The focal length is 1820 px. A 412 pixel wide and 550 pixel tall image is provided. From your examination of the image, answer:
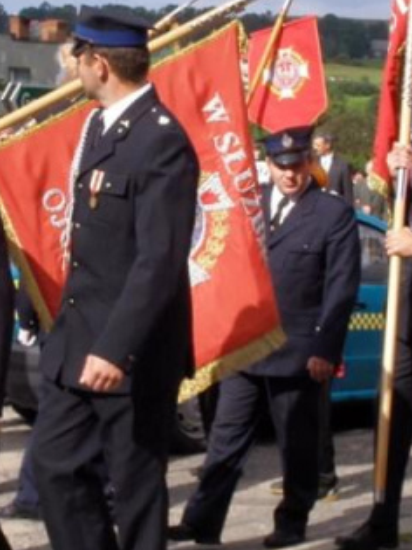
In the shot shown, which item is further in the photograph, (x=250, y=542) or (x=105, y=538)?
(x=250, y=542)

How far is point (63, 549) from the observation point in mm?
6094

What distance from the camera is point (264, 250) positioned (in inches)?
318

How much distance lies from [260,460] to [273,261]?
2.57 meters

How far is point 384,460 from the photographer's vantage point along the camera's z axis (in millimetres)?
7737

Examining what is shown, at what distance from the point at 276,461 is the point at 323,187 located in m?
2.25

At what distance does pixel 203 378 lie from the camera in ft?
25.1

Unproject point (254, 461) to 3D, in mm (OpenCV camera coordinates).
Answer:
(287, 1120, 10985)

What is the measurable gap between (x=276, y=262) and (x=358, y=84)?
98.2 feet

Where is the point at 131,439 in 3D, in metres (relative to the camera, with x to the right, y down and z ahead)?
(-0.24, 0.53, 5.91)

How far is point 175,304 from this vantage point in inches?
235

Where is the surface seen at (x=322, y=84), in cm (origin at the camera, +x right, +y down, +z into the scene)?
(61, -100, 964)

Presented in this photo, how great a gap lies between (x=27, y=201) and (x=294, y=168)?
1.38 metres

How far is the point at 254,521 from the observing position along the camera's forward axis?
346 inches

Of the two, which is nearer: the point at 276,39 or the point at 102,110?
the point at 102,110

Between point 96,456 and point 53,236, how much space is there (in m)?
2.04

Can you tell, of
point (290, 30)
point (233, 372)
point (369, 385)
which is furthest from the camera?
point (369, 385)

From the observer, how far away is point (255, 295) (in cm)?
780

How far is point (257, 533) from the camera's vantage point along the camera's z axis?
837 cm

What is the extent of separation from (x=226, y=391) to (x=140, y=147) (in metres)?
2.59

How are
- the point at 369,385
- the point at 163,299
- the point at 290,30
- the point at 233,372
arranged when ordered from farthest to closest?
1. the point at 369,385
2. the point at 290,30
3. the point at 233,372
4. the point at 163,299

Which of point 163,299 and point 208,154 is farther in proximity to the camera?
point 208,154

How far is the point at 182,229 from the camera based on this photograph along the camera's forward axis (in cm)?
577
